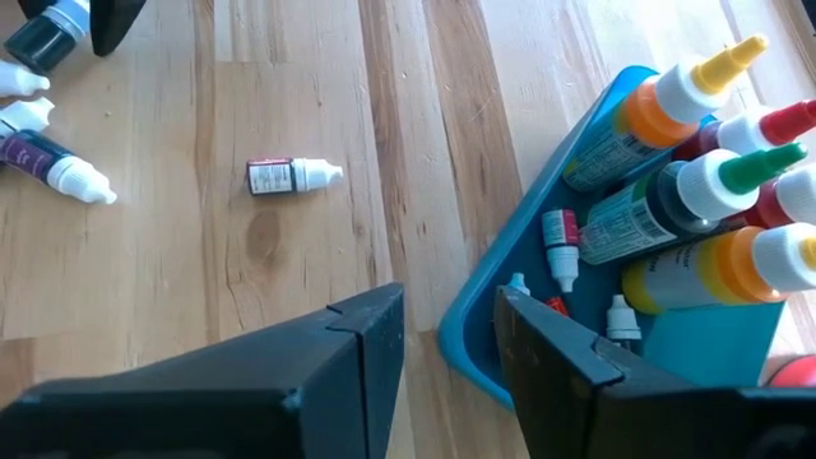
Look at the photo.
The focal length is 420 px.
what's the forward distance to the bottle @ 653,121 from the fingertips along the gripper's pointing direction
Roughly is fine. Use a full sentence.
Along where the gripper points, the separation between its tips and the bottle @ 653,121 is 10 centimeters.
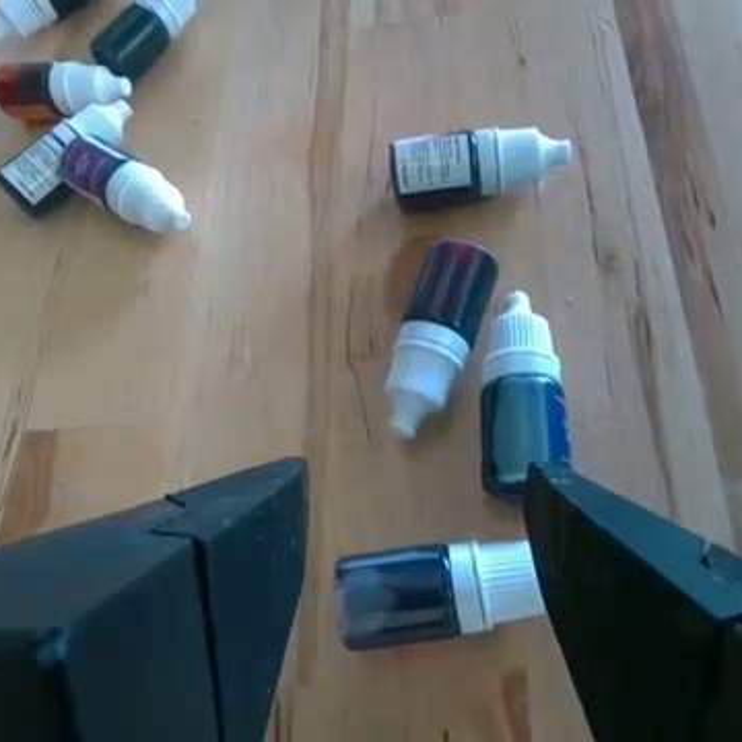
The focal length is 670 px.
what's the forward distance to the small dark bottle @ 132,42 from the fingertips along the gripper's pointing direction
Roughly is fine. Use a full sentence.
Along where the gripper points, the separation between its tips and the small dark bottle @ 132,42 is 17 centimeters.
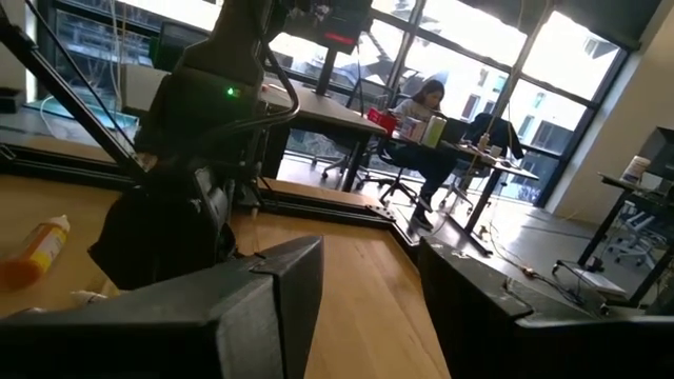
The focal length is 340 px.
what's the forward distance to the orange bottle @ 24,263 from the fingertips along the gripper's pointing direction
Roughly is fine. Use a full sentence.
Along where the gripper points, the separation between its tips and the orange bottle @ 24,263 is 20 centimeters.
